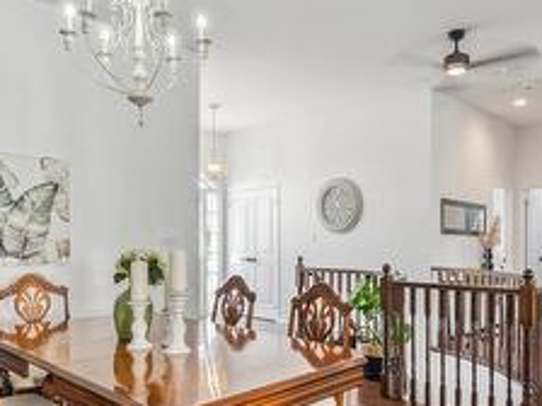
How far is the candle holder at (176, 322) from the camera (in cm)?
224.6
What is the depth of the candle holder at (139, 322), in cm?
232.8
